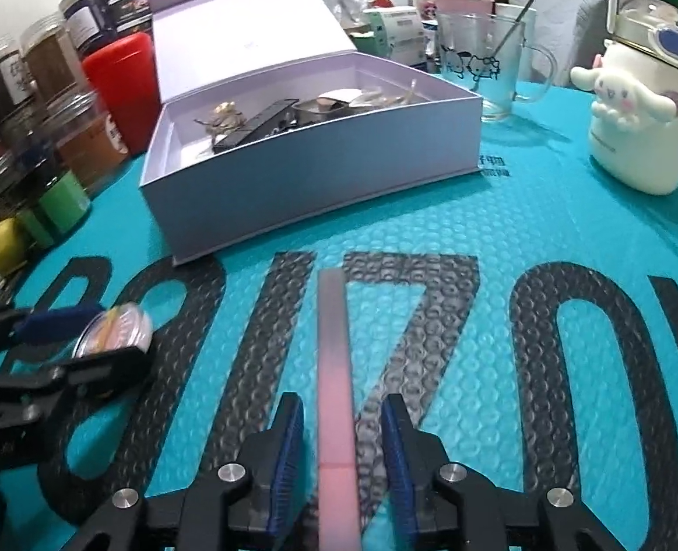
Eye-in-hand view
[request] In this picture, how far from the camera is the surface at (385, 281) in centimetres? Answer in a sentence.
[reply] I'd say 17.7 centimeters.
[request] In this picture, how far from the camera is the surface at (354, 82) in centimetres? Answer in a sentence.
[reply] I'd say 38.3 centimeters.
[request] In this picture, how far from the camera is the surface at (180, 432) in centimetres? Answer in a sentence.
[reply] I'd say 13.1 centimeters.
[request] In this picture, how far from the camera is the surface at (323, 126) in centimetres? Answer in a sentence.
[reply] I'd say 18.9 centimeters.
